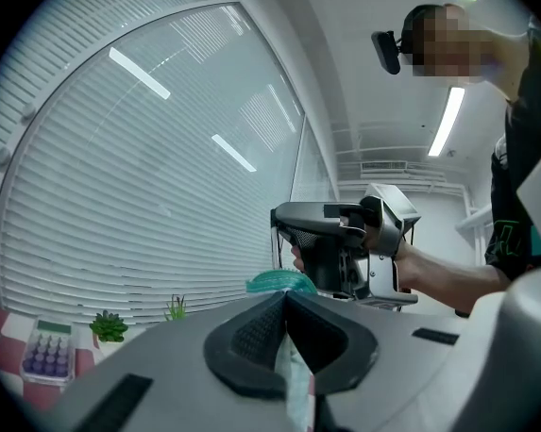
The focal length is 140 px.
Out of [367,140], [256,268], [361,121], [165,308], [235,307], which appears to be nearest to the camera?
[235,307]

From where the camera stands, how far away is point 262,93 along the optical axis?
0.66 m

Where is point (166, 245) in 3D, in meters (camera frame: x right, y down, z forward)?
(-0.297, 0.082, 0.358)

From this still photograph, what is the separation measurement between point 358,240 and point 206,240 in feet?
1.51

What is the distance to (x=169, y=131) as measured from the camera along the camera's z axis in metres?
0.34

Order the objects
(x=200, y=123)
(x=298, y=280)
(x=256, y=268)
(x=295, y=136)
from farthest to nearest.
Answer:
(x=295, y=136) → (x=256, y=268) → (x=200, y=123) → (x=298, y=280)

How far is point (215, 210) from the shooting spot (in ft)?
1.63

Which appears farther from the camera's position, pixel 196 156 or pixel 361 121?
pixel 361 121

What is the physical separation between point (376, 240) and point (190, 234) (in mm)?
468

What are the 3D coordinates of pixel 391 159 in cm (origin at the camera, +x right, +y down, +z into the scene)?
(226.2, -109.3, 206.0)

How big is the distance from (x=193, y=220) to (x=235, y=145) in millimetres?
342

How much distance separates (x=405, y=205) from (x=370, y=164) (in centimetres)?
291.4

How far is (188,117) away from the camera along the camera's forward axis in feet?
1.23

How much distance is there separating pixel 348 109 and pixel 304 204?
8.717 feet

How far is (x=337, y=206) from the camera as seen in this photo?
0.484 feet

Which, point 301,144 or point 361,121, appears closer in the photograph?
point 301,144

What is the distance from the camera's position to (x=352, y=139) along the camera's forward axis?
2.27m

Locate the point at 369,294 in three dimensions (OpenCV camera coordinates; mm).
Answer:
(91, 74, 103)

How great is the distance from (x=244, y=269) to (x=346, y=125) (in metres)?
2.76

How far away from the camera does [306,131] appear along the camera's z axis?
1.22 meters

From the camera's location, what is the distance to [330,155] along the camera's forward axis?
2149 mm

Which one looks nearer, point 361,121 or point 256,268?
point 256,268

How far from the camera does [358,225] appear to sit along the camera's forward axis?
14.2 centimetres
